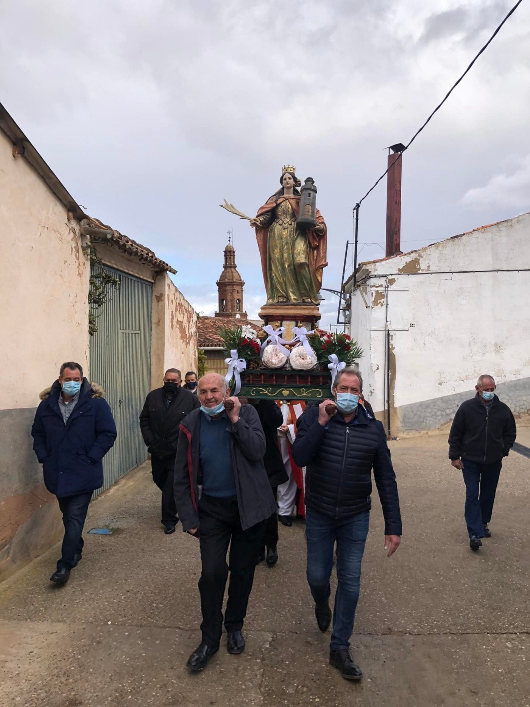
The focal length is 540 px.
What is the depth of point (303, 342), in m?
5.203
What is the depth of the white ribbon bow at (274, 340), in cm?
521.1
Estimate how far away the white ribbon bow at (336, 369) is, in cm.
475.8
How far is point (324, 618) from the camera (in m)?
3.564
